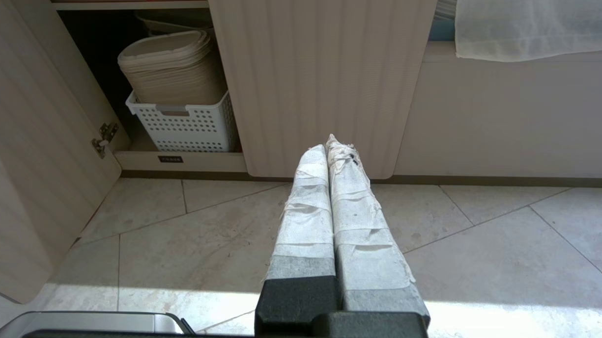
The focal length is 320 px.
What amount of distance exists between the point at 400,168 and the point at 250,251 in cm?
46.3

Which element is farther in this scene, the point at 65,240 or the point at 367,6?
the point at 65,240

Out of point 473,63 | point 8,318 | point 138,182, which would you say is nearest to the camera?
point 473,63

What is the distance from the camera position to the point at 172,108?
2.645ft

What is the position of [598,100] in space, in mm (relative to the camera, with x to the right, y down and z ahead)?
(658, -151, 693)

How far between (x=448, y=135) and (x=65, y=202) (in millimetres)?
956

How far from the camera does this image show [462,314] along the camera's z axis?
26.92 inches

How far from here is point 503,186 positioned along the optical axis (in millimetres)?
920

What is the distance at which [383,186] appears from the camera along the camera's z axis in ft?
3.09

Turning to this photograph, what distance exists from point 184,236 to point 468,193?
31.71 inches

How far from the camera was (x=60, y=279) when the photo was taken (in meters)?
0.78

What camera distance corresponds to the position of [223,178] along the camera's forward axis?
98.7 centimetres

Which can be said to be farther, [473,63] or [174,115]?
[174,115]

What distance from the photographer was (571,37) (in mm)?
628

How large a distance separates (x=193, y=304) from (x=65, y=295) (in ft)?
1.05

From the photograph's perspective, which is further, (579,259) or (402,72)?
(579,259)

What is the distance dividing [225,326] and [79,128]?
60.4cm

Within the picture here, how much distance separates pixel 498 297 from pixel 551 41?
0.55m

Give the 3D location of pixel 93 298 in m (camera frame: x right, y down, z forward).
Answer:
(-0.493, 0.307, 0.747)

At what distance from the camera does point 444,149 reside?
822mm

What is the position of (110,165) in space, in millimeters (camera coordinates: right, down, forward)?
(-546, -10, 908)

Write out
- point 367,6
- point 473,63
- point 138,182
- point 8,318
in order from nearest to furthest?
point 367,6 → point 473,63 → point 8,318 → point 138,182

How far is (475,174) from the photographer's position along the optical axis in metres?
0.89
